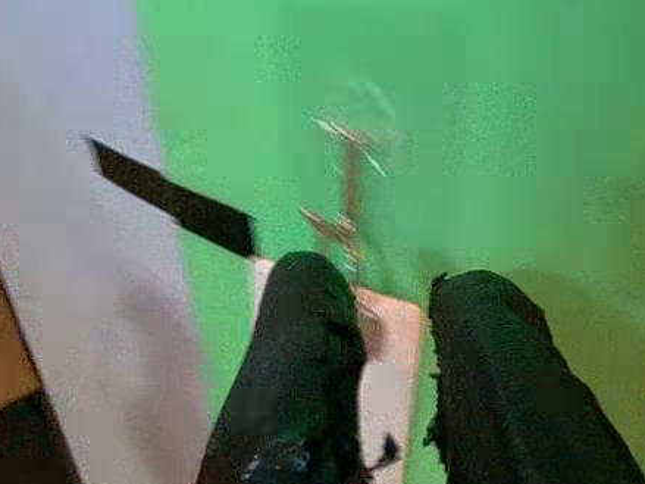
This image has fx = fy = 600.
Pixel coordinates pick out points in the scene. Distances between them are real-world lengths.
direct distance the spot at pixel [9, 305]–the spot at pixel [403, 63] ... 51.1 cm
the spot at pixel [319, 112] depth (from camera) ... 14.5 cm
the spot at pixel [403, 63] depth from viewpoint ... 12.2 cm
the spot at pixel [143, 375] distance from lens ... 34.4 cm
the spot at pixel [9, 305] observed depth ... 53.1 cm
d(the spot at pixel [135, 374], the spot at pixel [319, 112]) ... 25.7 cm
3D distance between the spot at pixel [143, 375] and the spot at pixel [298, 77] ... 24.9 cm
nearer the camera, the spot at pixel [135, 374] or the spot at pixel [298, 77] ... the spot at pixel [298, 77]
